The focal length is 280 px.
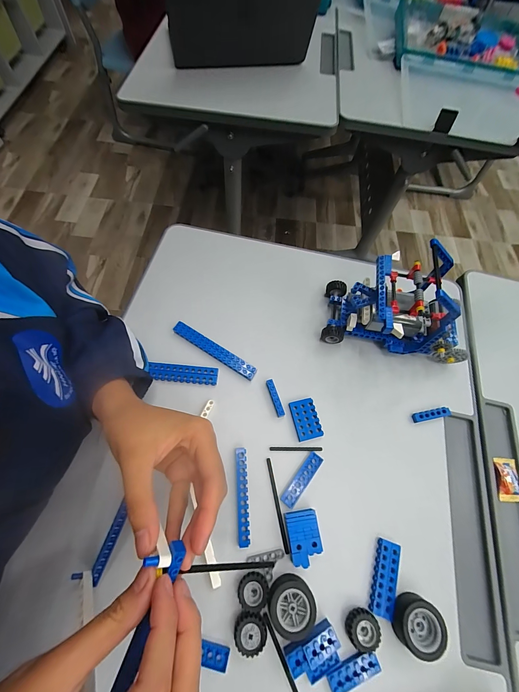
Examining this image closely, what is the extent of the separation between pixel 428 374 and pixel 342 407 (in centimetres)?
13.4

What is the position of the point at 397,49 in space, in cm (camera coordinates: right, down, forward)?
(33.9, -72.8, 68.2)

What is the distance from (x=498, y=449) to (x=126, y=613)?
414 millimetres

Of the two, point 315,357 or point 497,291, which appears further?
point 497,291

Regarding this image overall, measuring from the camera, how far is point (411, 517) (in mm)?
309

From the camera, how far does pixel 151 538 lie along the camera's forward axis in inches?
7.03

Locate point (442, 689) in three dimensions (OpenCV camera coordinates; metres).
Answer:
(0.167, 0.313, 0.253)

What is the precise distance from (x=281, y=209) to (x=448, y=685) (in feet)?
5.213

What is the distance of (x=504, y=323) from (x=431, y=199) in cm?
137.0

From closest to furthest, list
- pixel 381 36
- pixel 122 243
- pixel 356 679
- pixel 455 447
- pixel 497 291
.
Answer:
pixel 356 679, pixel 455 447, pixel 497 291, pixel 381 36, pixel 122 243

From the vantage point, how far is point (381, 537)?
0.968 ft

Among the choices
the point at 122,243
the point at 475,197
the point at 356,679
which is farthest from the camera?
the point at 475,197

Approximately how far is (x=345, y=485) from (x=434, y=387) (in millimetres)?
179

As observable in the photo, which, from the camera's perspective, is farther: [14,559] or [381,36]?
[381,36]

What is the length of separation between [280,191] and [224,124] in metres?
0.907

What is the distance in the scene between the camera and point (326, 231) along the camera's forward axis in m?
1.382

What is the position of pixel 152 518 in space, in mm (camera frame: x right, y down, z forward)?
(-71, 115, 185)

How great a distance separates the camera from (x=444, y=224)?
4.503 ft

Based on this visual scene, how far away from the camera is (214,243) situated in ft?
1.533

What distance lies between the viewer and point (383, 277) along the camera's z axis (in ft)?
1.117

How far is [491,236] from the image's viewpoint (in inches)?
53.30

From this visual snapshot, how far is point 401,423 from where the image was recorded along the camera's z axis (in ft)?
1.154

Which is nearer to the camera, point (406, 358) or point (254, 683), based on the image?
point (254, 683)
